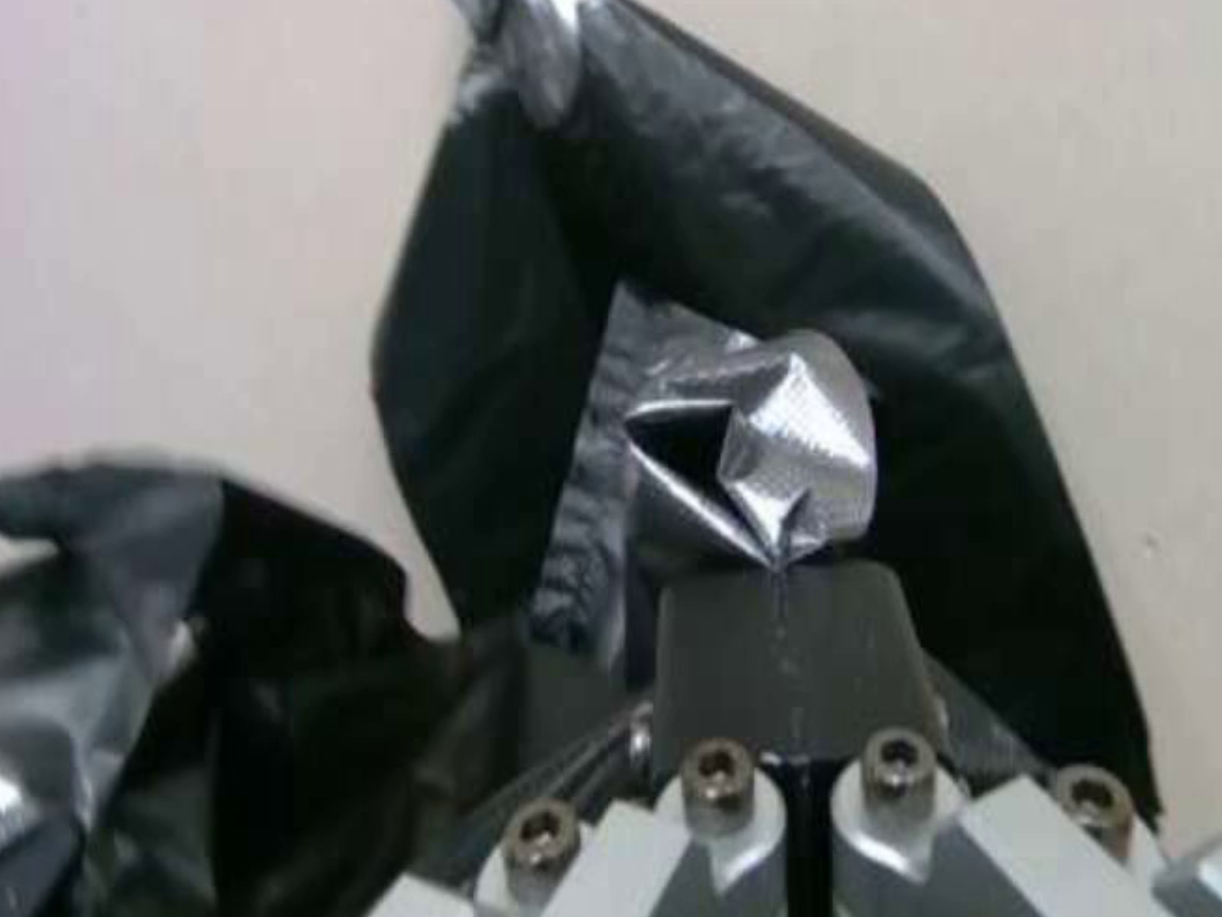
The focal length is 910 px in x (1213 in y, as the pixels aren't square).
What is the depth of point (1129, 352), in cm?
42.1
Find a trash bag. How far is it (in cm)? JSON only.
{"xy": [614, 160], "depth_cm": 40.8}
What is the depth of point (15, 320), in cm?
57.2
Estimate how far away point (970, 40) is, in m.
0.408
